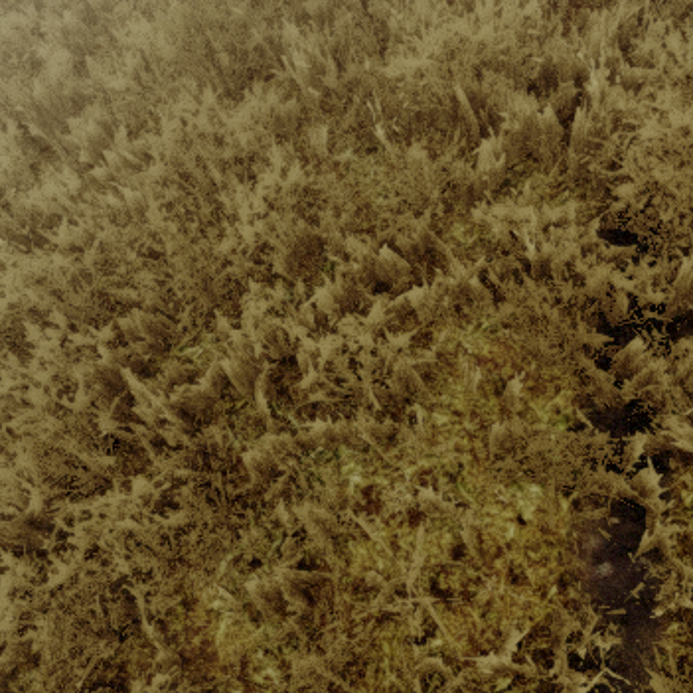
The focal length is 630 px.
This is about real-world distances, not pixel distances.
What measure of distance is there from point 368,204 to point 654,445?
1993 millimetres

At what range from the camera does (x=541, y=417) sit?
2920mm

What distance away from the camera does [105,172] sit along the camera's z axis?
418cm

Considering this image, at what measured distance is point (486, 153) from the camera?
11.1 feet

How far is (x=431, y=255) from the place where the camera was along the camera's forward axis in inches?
136

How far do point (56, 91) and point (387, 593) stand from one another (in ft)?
13.8

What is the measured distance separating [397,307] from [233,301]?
101 cm

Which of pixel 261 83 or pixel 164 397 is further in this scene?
pixel 261 83

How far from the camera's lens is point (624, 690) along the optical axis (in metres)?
2.38

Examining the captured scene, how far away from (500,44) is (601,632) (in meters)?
2.79

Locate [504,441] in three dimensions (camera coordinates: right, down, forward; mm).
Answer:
(694, 427, 2828)

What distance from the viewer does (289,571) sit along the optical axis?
2.57 m

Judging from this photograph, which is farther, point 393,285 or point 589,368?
point 393,285

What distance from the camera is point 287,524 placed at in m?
2.70

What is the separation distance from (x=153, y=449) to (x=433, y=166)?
6.66ft

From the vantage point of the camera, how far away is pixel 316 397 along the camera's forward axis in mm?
2928

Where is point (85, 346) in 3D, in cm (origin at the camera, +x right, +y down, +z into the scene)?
(-144, 1, 341)

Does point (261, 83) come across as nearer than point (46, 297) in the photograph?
No

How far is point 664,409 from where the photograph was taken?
8.90 feet

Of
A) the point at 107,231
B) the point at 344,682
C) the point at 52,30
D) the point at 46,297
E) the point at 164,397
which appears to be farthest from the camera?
the point at 52,30

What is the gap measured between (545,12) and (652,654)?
335 cm

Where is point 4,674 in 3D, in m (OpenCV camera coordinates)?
(-1.67, 1.60, 2.93)

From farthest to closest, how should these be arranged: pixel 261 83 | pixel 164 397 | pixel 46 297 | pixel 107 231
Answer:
pixel 261 83 > pixel 107 231 > pixel 46 297 > pixel 164 397
